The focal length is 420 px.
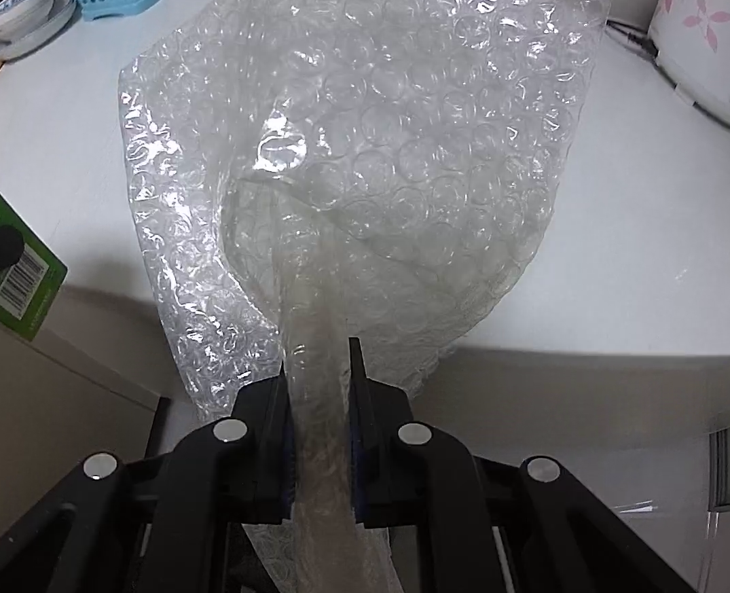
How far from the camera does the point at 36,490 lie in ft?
1.677

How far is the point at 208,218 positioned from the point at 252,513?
0.100 metres

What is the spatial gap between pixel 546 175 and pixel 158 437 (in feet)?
3.670

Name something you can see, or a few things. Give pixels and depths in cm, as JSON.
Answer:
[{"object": "box", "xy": [30, 288], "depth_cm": 15.9}]

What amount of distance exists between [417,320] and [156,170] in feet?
0.353

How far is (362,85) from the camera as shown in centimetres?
13.7

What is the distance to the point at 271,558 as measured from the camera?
132 millimetres

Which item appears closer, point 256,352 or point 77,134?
point 256,352

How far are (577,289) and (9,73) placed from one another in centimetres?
84.3

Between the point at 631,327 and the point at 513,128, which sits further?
the point at 631,327

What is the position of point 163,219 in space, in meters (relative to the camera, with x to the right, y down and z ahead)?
(-0.071, -0.026, 0.134)

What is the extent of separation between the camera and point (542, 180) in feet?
0.468

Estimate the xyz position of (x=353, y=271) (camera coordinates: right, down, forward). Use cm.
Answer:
(-0.4, -0.8, 13.7)

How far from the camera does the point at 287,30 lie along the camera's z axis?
135 mm

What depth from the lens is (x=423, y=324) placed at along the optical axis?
0.142 meters

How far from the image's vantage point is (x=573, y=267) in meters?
0.287

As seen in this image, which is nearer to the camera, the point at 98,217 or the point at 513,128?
the point at 513,128

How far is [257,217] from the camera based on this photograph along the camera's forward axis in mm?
135
